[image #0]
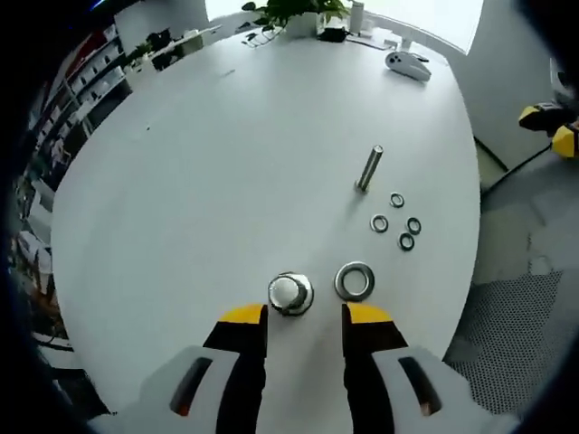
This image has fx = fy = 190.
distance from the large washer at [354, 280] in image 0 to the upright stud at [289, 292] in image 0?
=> 8.7 cm.
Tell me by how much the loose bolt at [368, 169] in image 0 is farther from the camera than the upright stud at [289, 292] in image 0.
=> 6.9 cm.
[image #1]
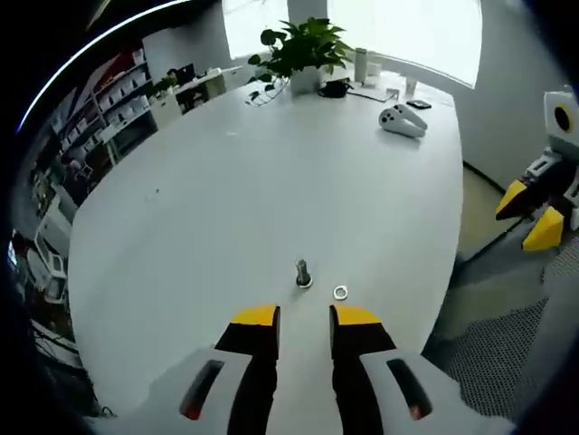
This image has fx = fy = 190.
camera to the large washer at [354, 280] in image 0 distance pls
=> 16.1 cm.
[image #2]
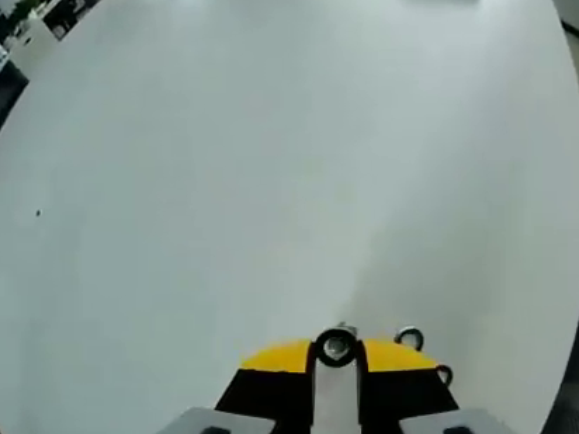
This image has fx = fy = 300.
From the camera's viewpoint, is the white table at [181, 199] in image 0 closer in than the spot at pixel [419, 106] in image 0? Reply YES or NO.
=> YES.
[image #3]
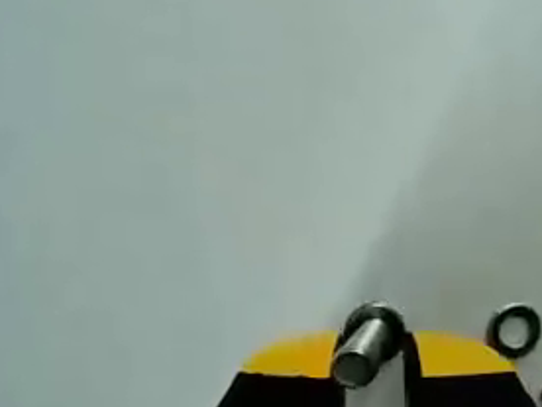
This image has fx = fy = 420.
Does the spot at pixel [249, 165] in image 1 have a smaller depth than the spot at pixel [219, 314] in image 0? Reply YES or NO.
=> NO.
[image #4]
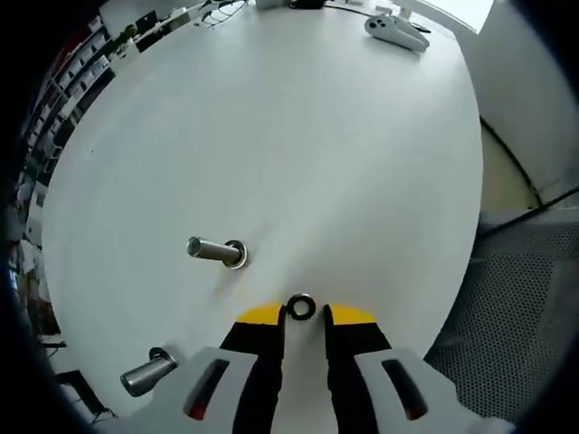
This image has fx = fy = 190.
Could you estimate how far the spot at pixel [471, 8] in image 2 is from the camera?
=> 26.0 cm.
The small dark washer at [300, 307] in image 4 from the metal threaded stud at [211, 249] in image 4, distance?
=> 7.4 cm.
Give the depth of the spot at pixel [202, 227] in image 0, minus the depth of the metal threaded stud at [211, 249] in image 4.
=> 9.3 cm.
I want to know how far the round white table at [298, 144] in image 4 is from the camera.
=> 15.6 cm.
